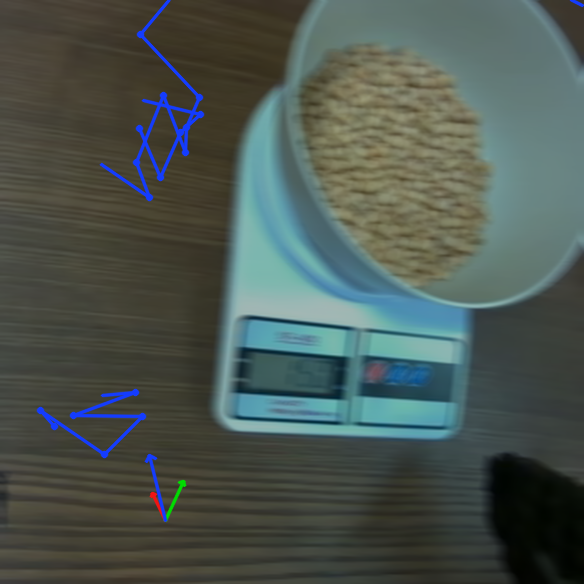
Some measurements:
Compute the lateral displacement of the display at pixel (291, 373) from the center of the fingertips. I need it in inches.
Right 0.7 inches
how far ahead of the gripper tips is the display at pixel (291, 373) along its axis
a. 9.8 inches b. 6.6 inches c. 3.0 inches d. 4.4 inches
b
